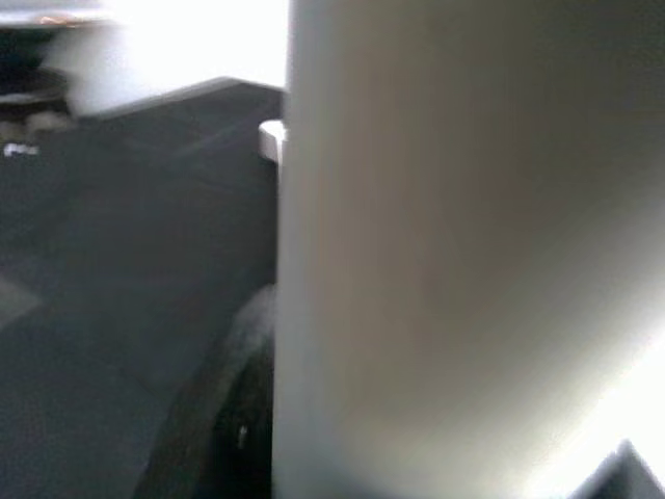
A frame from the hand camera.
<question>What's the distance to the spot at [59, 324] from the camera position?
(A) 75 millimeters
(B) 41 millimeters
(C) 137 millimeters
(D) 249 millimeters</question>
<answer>(D)</answer>
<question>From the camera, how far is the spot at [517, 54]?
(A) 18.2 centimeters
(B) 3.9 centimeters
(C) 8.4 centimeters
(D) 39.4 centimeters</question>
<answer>(B)</answer>
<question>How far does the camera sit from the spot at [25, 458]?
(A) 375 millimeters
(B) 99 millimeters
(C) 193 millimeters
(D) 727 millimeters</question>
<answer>(C)</answer>
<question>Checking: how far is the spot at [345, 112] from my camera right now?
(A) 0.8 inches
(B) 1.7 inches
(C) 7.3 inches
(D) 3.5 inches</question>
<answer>(B)</answer>
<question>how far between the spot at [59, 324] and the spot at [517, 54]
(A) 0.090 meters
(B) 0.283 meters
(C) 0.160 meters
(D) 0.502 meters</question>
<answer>(B)</answer>
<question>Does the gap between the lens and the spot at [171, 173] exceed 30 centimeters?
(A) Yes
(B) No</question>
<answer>(A)</answer>
